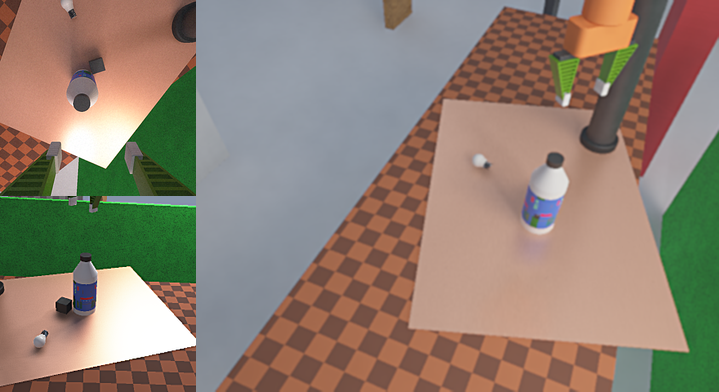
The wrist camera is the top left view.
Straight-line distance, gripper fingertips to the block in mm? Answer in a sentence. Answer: The distance separating the block from the fingertips is 262 mm.
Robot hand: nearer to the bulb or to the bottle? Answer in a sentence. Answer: Comparing the bulb with the bottle, the fingertips are nearer to the bottle.
